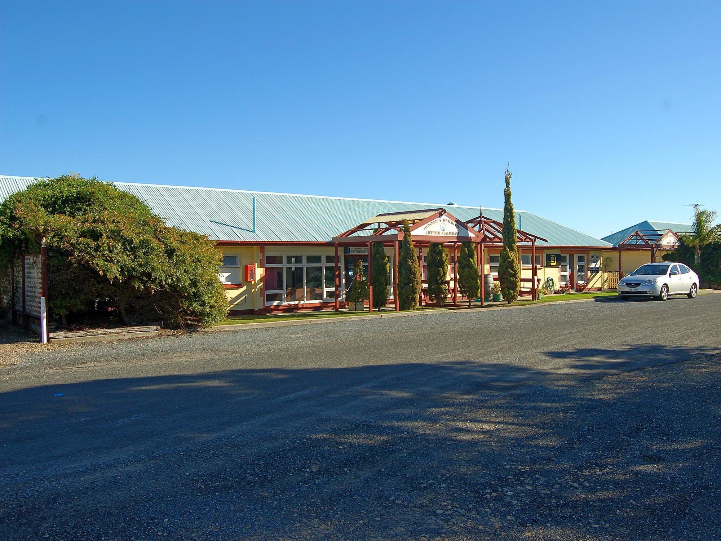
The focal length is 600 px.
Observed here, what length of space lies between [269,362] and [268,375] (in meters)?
1.37

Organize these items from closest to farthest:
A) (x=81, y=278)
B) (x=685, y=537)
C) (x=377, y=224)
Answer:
(x=685, y=537), (x=81, y=278), (x=377, y=224)

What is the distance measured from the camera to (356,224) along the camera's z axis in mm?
26844

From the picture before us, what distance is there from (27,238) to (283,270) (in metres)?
8.92

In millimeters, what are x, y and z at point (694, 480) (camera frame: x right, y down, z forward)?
(2741, 1727, 4965)

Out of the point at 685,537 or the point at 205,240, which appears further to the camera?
the point at 205,240

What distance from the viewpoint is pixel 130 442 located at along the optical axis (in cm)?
618

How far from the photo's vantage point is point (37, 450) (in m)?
5.98

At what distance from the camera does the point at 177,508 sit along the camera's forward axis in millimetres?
4520

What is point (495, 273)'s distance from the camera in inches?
1225

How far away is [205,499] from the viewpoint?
468cm

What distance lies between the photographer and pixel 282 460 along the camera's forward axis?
555 cm

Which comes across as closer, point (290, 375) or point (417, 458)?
point (417, 458)

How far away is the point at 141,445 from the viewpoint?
6082 millimetres

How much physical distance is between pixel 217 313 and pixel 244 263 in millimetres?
5557

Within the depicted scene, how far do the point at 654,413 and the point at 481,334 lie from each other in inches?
298

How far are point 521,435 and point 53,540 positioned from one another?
14.2 ft

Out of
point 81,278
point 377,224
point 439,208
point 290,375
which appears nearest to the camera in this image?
point 290,375

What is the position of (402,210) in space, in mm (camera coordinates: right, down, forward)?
(2220, -3210, 32219)

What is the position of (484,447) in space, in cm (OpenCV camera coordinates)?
(120, 172, 586)

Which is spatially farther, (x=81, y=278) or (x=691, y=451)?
(x=81, y=278)

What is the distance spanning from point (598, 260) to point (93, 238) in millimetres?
28851

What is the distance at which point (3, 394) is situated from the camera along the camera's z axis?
8688 mm
